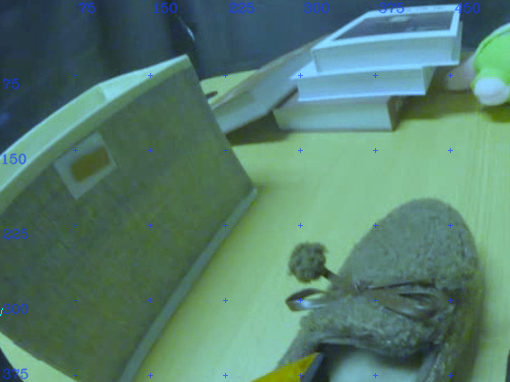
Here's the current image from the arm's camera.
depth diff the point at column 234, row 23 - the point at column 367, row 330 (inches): 33.1
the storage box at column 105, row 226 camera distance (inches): 10.2
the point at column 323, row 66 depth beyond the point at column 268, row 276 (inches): 4.5
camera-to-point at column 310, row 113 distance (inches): 17.3
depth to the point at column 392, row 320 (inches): 5.5
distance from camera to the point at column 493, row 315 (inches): 6.9
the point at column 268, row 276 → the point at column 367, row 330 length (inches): 6.0
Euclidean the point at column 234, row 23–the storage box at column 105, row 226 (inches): 36.1
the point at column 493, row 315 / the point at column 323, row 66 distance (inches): 13.7
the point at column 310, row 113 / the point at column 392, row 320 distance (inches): 13.5
